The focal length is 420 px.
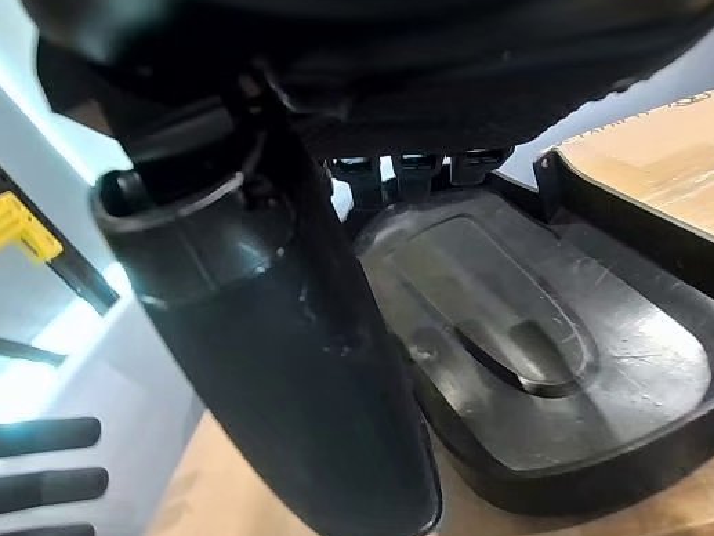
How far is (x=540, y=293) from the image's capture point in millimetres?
158

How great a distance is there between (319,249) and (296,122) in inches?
0.69

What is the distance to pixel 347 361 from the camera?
0.060m

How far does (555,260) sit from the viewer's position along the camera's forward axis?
0.577 feet

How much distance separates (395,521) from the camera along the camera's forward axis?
0.074m

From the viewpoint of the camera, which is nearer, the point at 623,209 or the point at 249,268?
the point at 249,268

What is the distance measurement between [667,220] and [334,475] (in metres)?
0.150

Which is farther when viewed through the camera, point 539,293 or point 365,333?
point 539,293

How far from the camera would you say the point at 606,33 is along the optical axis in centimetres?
4.8

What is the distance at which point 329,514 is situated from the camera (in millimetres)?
71

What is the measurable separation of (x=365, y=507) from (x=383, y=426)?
0.056ft

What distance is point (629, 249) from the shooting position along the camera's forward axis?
0.166 m

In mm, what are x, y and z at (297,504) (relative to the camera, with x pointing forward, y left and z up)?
(71, 11, -42)

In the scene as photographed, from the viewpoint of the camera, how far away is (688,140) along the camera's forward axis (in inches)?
8.65

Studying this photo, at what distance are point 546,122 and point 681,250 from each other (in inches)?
4.54

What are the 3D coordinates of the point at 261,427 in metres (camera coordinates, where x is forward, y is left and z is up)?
(0.062, 0.014, -0.024)

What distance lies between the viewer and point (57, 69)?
0.170ft

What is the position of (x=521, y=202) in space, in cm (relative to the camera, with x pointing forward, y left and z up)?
(21.5, -8.4, 3.3)

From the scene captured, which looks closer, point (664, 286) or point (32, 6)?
point (32, 6)

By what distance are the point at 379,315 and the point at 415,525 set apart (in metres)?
0.045

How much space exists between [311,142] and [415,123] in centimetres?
1.6
